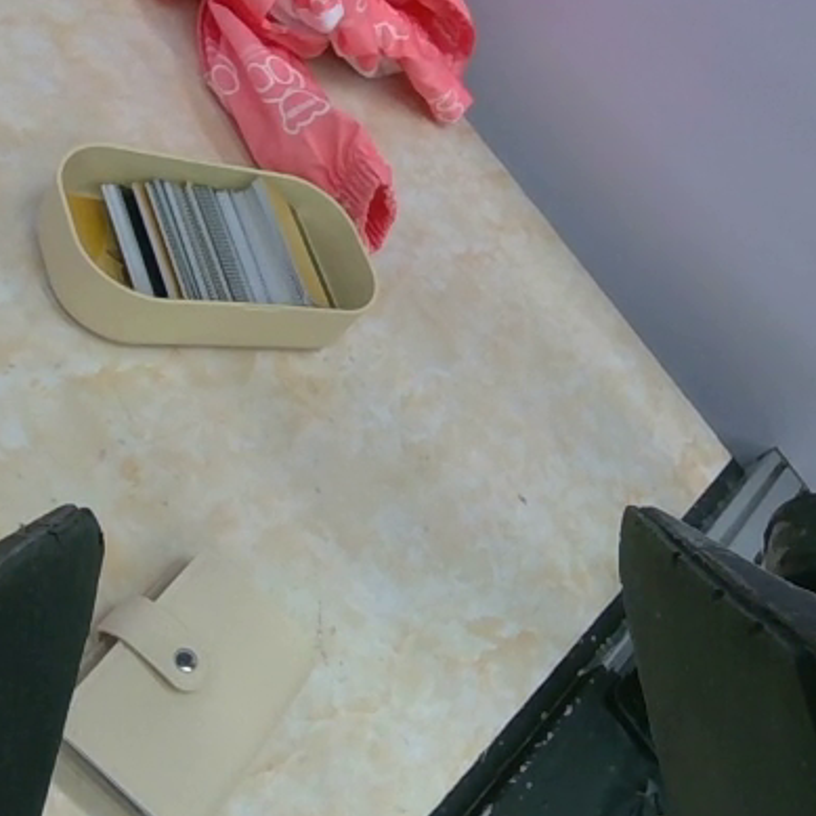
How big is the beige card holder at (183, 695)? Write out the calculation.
Actual span ≈ 10.1 cm
Edge pixels: (110, 790), (248, 587)
Apparent span = √((248 - 110)² + (790 - 587)²) = 245 px
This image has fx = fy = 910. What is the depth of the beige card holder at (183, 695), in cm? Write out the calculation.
Depth = focal length · actual span / apparent span = 910 · 10.1 / 245 = 37.5 cm
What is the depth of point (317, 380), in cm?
52.9
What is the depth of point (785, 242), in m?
0.774
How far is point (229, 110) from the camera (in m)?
0.606
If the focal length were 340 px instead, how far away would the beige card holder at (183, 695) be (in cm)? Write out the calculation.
Depth = focal length · actual span / apparent span = 340 · 10.1 / 245 = 14.0 cm
